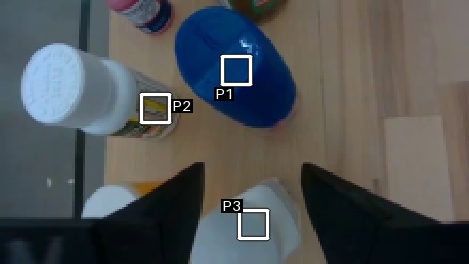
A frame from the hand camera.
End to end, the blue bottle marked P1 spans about 2.5 in.
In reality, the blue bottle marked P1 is 1.5 in wide.
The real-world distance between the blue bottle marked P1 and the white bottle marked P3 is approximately 2.5 in.
